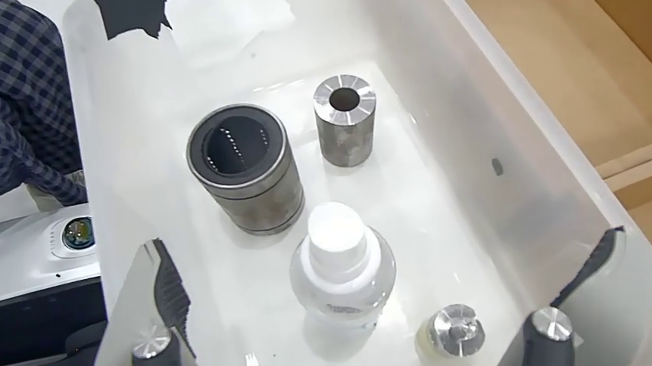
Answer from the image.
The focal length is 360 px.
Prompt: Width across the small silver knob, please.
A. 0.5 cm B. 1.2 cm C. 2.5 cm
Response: C

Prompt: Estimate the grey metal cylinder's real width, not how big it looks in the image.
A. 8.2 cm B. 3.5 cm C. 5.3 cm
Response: B

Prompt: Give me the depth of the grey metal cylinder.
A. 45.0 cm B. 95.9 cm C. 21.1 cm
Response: C

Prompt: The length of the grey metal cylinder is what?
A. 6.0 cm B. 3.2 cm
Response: A

